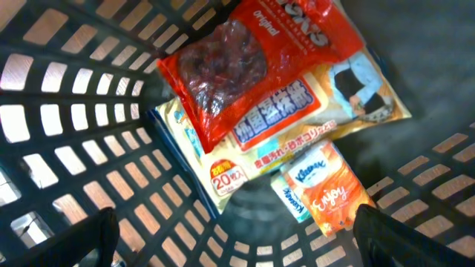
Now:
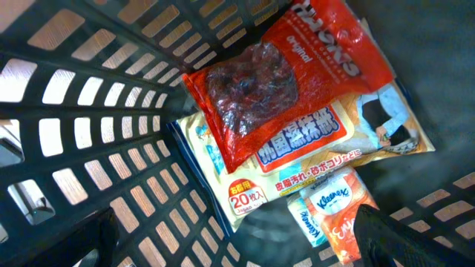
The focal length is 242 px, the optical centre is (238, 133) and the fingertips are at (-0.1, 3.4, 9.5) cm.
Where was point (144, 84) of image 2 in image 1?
[115, 70]
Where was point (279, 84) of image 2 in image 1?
[248, 60]
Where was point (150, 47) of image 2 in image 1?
[111, 30]
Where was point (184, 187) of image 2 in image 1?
[166, 172]
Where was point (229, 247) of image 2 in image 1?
[216, 228]
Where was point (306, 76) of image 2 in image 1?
[274, 50]
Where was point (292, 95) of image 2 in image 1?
[261, 70]
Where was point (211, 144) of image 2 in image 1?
[190, 128]
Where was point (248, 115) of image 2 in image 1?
[219, 93]
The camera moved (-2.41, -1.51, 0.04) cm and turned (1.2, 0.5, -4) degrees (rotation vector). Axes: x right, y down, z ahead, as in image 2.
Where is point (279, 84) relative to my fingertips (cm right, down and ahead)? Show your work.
Match in image 1: (248, 60)
Lens distortion: small
With the camera's turn undone = (248, 60) rotated by (-1.2, -0.5, 4) degrees = (251, 66)
Disparity in x = 251 - 279 = -28 px
Pixels from centre = 251 - 238 = 13 px
Depth = (focal length × move right - pixels from centre × move ahead) / disparity = (242 × (-2.41) - 13 × 0.04) / (-28) = (-583.22 - 0.52) / (-28) = -583.74 / (-28) = 20.8 cm
Right of the camera = (x - centre x) × depth / focal length = (279 - 238) × 20.8 / 242 = 3.5 cm
Down from the camera = (y - centre y) × depth / focal length = (84 - 133) × 20.8 / 242 = -4.2 cm
Offset = (right, down, depth) - fingertips = (3.5, -4.2, 20.8) - (-0.1, 3.4, 9.5) = (3.6, -7.6, 11.3) cm
Between the fingers? no
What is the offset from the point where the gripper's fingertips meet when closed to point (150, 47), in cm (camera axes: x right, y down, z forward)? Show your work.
Match in image 1: (111, 30)
Lens distortion: small
With the camera's turn undone = (111, 30) rotated by (-1.2, -0.5, 4) degrees = (117, 27)
Disparity in x = 117 - 150 = -33 px
Pixels from centre = 117 - 238 = -121 px
Depth = (focal length × move right - pixels from centre × move ahead) / disparity = (242 × (-2.41) - (-121) × 0.04) / (-33) = (-583.22 - (-4.84)) / (-33) = -578.38 / (-33) = 17.5 cm
Right of the camera = (x - centre x) × depth / focal length = (150 - 238) × 17.5 / 242 = -6.4 cm
Down from the camera = (y - centre y) × depth / focal length = (47 - 133) × 17.5 / 242 = -6.2 cm
Offset = (right, down, depth) - fingertips = (-6.4, -6.2, 17.5) - (-0.1, 3.4, 9.5) = (-6.3, -9.6, 8.0) cm
Between the fingers? no
